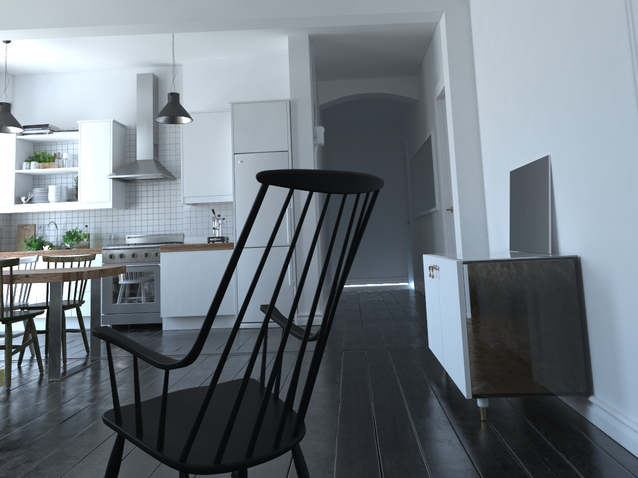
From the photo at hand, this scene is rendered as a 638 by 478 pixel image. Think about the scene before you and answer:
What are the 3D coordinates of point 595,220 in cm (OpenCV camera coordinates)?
(118, -8, 235)

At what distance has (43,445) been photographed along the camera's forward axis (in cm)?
257

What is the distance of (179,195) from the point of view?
664 cm

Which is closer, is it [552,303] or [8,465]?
[8,465]

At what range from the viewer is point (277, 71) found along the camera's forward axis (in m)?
6.44

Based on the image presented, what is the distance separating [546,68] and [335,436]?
2056 mm

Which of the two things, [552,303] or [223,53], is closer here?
[223,53]

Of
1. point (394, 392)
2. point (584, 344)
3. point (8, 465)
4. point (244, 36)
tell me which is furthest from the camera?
point (244, 36)

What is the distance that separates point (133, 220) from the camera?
6.68m

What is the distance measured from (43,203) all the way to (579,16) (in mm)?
5956

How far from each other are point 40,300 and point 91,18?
3.31m

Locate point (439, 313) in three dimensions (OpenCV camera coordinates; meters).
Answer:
(0.68, 0.42, 3.20)

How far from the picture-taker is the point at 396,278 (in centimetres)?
1048

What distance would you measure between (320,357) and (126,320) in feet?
16.2

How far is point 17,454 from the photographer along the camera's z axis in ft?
8.10

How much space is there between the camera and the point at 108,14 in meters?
4.40

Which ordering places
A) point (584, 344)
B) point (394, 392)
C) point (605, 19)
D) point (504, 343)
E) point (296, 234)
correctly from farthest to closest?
point (504, 343), point (584, 344), point (394, 392), point (605, 19), point (296, 234)

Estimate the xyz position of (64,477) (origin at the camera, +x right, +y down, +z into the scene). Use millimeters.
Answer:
(-967, 897, 2210)

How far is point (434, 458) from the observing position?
2227 mm

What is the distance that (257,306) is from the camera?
5715 millimetres

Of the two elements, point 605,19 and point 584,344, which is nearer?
point 605,19

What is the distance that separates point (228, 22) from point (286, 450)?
376 cm

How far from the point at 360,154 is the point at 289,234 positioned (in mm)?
5249
